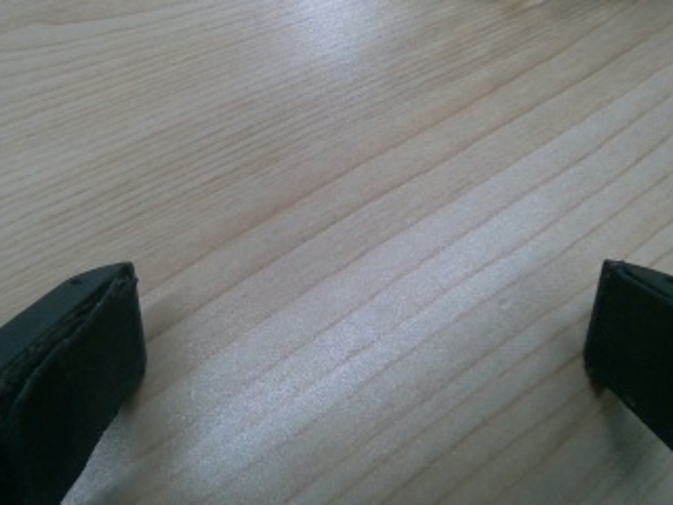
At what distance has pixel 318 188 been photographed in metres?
0.119

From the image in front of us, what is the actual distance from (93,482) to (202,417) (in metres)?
0.024

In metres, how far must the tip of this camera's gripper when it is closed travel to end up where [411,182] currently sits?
0.031

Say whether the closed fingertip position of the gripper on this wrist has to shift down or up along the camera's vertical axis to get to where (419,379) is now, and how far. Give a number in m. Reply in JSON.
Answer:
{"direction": "down", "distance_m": 0.020}

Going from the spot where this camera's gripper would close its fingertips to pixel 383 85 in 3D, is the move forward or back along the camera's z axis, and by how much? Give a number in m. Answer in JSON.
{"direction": "forward", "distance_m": 0.022}

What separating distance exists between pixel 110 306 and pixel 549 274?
0.316 ft

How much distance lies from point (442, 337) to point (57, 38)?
14.6 cm

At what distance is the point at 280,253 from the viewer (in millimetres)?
111

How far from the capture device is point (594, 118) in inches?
5.25

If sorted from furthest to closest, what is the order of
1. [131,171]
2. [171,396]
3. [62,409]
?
[131,171]
[171,396]
[62,409]

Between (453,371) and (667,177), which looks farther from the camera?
(667,177)

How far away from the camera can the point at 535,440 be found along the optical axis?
9.6 centimetres

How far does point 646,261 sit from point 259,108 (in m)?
0.108

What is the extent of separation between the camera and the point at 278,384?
9.8cm

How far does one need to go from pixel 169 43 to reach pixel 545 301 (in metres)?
0.131

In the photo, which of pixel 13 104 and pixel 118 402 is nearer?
pixel 118 402

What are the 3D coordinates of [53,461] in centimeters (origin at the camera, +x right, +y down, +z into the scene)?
(-3.9, 2.9, 6.0)

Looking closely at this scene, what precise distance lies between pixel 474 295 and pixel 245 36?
0.105 m

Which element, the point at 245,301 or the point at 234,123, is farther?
the point at 234,123

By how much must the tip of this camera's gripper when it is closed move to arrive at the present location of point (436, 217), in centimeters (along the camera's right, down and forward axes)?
(2.1, -1.6, 0.3)

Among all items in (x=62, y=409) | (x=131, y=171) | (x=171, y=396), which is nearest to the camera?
(x=62, y=409)

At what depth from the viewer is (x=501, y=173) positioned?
124mm

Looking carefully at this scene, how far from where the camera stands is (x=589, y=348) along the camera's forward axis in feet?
0.326

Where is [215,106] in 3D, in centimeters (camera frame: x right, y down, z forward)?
(-3.5, -4.2, 13.0)

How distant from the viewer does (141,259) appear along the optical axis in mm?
109

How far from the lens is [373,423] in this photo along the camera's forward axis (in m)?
0.095

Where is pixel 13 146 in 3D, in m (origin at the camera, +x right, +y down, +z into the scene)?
(-0.089, -0.029, 0.121)
